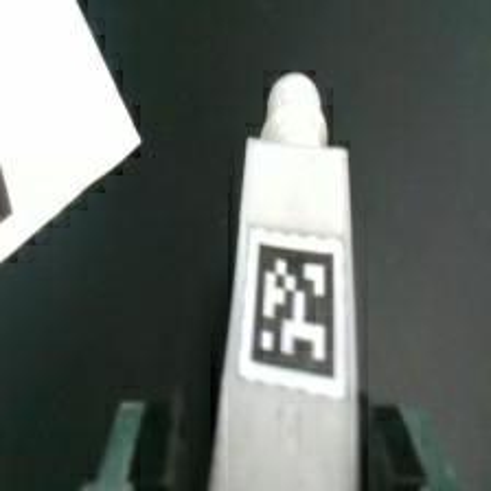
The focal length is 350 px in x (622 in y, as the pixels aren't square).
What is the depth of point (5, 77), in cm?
16.3
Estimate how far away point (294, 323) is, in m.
0.085
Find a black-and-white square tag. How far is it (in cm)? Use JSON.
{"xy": [292, 334], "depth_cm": 8.3}
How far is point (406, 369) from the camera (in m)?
0.112
